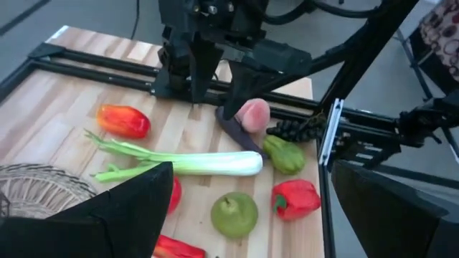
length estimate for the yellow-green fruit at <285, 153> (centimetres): 10.3
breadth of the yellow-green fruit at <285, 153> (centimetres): 6.1
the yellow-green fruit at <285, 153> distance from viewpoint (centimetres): 47.5
